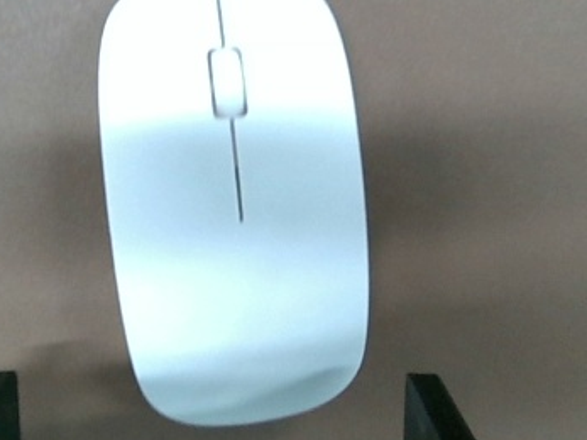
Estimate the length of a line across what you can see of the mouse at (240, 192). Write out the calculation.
Physical span ≈ 5.7 cm
Edge pixels: (108, 206), (362, 181)
Span in pixels = √((362 − 108)² + (206 − 181)²) = 255 px
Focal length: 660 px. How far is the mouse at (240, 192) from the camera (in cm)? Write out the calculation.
Depth = focal length × physical span / span in pixels = 660 × 5.7 / 255 = 14.8 cm
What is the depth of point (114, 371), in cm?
17.1
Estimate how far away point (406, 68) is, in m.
0.17
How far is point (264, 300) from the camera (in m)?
0.15
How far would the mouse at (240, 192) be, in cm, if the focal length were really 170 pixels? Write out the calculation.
Depth = focal length × physical span / span in pixels = 170 × 5.7 / 255 = 3.8 cm
